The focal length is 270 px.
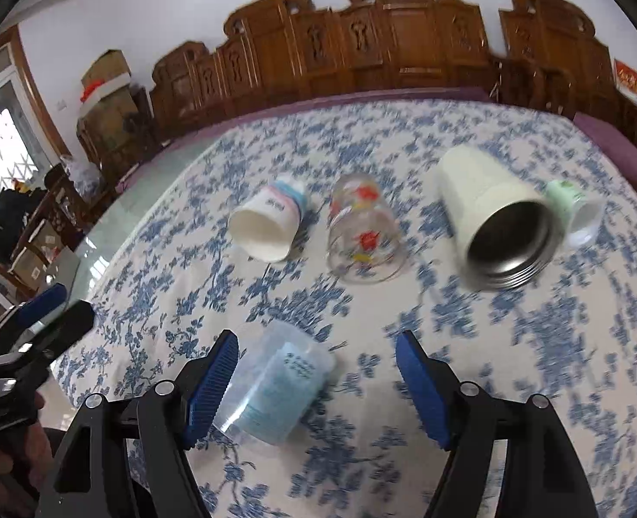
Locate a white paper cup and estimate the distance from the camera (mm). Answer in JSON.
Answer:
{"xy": [268, 227], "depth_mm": 257}

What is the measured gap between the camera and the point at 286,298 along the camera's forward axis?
0.247m

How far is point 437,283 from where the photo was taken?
21.5cm

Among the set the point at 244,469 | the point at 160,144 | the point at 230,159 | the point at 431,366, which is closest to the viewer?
the point at 431,366

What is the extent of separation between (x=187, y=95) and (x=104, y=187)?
841mm

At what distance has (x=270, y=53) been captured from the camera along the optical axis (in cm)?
108.1

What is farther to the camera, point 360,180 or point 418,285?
point 360,180

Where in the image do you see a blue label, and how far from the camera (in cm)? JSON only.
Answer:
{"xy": [274, 391], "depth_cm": 14.2}

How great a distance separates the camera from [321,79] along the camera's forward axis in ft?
3.620

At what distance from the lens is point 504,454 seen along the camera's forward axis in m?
0.108

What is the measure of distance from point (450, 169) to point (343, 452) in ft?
0.835

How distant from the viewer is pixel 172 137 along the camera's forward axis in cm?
157.6

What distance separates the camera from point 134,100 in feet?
4.698

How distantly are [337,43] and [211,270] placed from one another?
4.128 ft

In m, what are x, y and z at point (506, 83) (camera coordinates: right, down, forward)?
(0.680, -0.643, 0.619)

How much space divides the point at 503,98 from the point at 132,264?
122.4 cm

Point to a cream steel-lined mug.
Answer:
[496, 217]

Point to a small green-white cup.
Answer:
(575,209)

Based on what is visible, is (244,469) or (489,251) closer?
(244,469)

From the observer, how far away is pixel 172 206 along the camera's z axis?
471 millimetres

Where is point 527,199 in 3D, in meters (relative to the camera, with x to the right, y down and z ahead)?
(0.137, -0.040, 0.132)
